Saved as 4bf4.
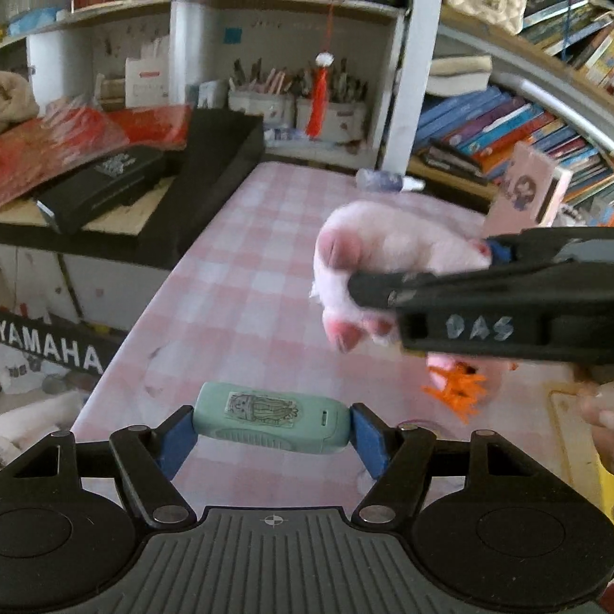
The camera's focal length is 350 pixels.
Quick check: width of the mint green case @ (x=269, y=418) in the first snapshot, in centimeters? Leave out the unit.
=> 2.2
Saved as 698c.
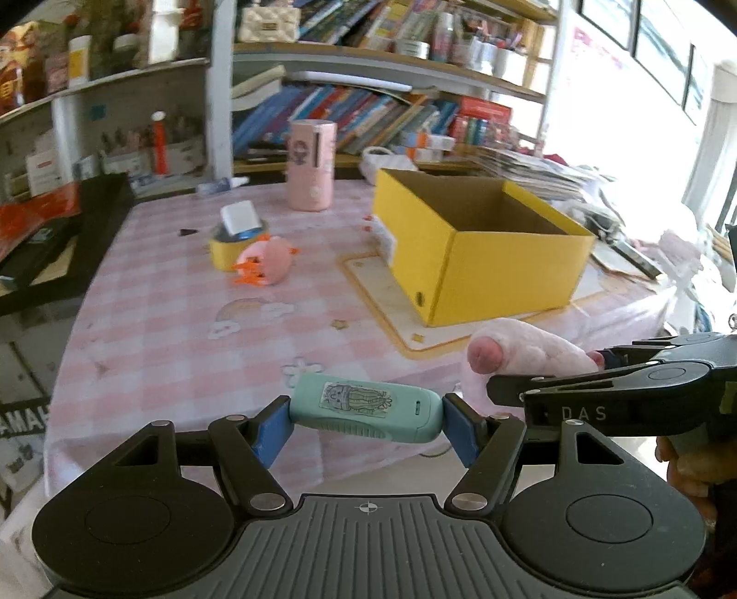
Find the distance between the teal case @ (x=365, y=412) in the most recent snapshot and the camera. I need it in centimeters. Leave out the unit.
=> 13.1
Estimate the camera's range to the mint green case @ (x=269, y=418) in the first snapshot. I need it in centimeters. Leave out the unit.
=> 13.1
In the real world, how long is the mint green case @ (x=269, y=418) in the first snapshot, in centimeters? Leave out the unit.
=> 6.2
